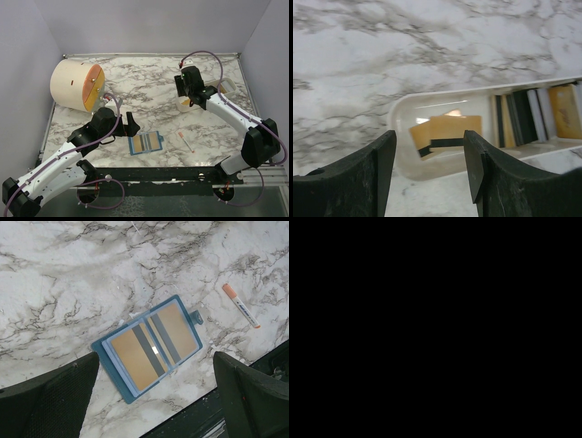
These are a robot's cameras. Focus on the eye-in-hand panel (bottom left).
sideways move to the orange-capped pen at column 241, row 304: Right 16.0 centimeters
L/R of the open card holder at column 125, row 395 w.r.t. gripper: Left
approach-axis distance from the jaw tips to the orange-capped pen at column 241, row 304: 20.6 centimeters
